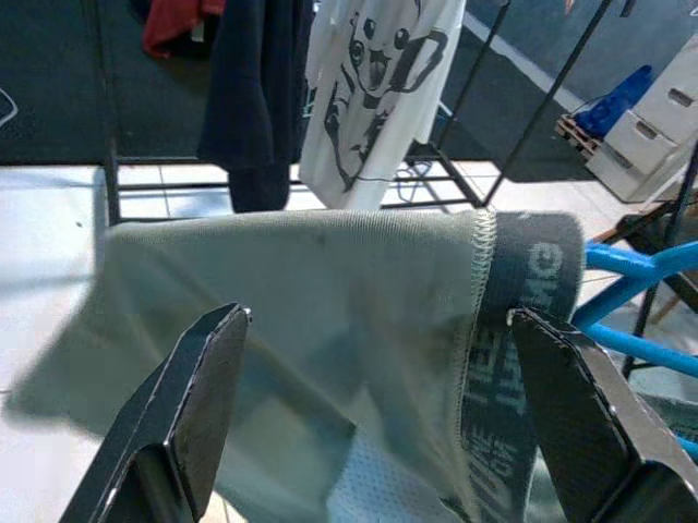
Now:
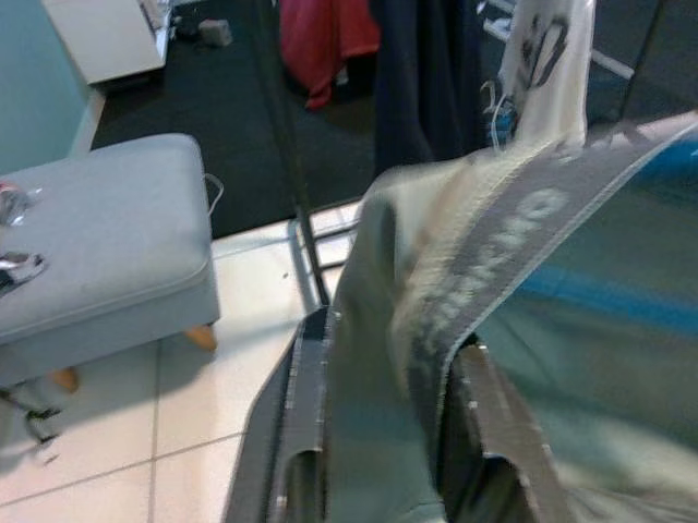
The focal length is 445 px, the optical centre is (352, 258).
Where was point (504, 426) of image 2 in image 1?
on the gripper
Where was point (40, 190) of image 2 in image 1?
out of view
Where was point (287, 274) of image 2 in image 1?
[82, 223]
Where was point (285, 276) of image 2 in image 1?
[78, 225]
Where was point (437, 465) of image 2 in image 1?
on the gripper
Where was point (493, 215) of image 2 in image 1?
moved
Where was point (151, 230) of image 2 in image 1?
out of view
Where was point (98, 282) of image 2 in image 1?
out of view
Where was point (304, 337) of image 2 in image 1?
on the gripper
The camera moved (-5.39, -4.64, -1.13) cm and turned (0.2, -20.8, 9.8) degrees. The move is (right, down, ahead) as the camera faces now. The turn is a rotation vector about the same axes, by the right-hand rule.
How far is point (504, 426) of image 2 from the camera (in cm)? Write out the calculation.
Same point in image 1: it moves with the camera, so can't triangulate
Depth by eye ≈ 6.8 cm
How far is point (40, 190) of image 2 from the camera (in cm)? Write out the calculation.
Same point in image 1: out of view, so can't triangulate
Depth by eye ≈ 99.7 cm
